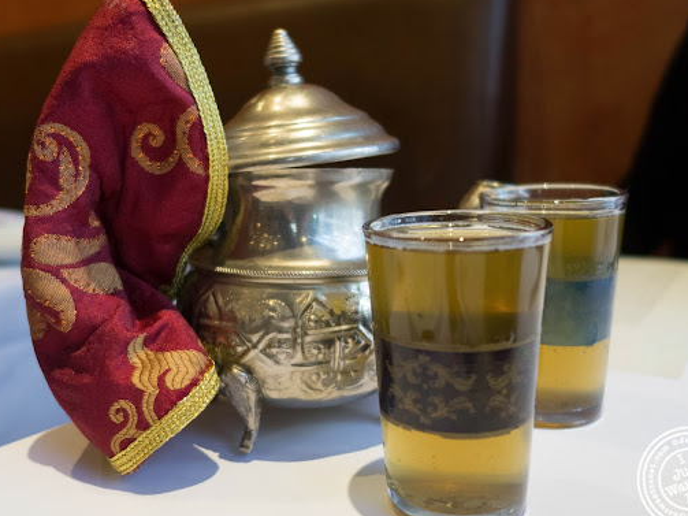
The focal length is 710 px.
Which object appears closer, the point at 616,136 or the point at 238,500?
the point at 238,500

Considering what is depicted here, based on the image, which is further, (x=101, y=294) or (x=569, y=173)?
(x=569, y=173)

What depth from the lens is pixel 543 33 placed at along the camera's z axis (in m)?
1.17

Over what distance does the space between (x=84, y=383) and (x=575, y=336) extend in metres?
0.27

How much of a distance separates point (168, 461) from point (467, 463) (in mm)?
176

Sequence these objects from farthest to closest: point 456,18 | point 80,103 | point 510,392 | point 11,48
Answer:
point 11,48, point 456,18, point 80,103, point 510,392

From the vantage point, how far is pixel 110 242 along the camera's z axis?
422mm

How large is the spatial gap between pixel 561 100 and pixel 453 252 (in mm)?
973

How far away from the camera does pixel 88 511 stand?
1.13 ft

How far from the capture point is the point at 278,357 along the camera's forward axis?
0.39m

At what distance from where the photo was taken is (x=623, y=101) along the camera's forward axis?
3.71 ft

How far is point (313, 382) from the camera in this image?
0.40 meters

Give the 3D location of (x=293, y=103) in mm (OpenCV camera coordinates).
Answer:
(-30, -91, 415)

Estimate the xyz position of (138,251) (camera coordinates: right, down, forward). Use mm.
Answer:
(-124, -4, 423)

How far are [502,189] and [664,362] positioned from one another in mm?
198

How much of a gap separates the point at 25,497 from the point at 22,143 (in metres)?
1.49

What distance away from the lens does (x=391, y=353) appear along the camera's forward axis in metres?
0.32

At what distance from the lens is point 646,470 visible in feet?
1.22

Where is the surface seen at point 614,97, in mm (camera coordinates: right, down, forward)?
(426, -252, 1136)

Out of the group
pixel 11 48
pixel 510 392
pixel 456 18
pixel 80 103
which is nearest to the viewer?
pixel 510 392

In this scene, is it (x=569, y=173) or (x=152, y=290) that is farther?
(x=569, y=173)

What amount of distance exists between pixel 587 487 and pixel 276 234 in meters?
0.21

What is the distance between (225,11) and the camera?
132cm
